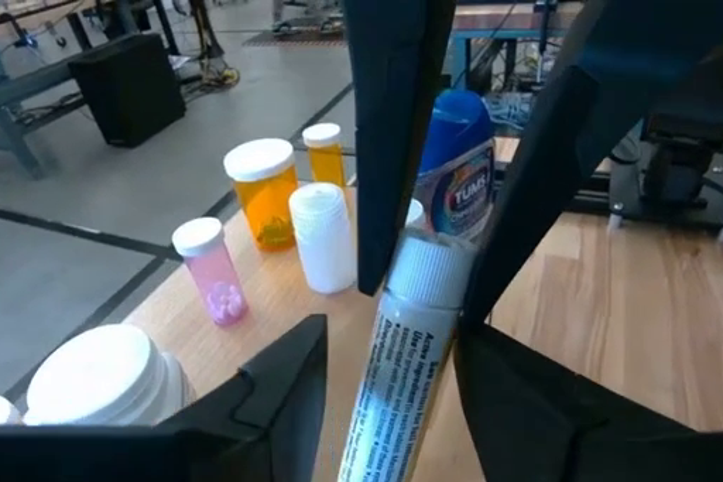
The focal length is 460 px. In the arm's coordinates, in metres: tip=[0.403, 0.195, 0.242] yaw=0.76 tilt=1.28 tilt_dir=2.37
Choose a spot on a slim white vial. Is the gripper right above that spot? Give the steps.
Slim white vial: pixel (396, 369)
Going straight down, the gripper lands at: (399, 338)
Error right in the image ≈ -0.001 m
Error up in the image ≈ -0.010 m
Image right, in the arm's axes = (cos(yaw), sin(yaw)) = (cos(0.76), sin(0.76)) = (0.725, 0.689)
Image up, in the arm's axes = (-sin(yaw), cos(yaw)) = (-0.689, 0.725)
Move = error right × image right + error up × image up = -0.001 × (0.725, 0.689) + (-0.010) × (-0.689, 0.725) = (0.006, -0.008) m
New position = tip + move = (0.403, 0.195) + (0.006, -0.008) = (0.409, 0.187) m
Distance to move = √(0.006² + (-0.008)²) = 0.010 m
Lined up (within 0.02 m)? 0.010 < 0.02, so yes
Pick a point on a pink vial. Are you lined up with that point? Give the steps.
Pink vial: pixel (209, 269)
Going straight down, the gripper lands at: (399, 338)
Error right in the image ≈ -0.100 m
Error up in the image ≈ 0.120 m
Image right, in the arm's axes = (cos(yaw), sin(yaw)) = (cos(0.76), sin(0.76)) = (0.725, 0.689)
Image up, in the arm's axes = (-sin(yaw), cos(yaw)) = (-0.689, 0.725)
Move = error right × image right + error up × image up = -0.100 × (0.725, 0.689) + 0.120 × (-0.689, 0.725) = (-0.155, 0.018) m
New position = tip + move = (0.403, 0.195) + (-0.155, 0.018) = (0.248, 0.213) m
Distance to move = √((-0.155)² + 0.018²) = 0.156 m
Lined up (within 0.02 m)? 0.156 ≥ 0.02, so no
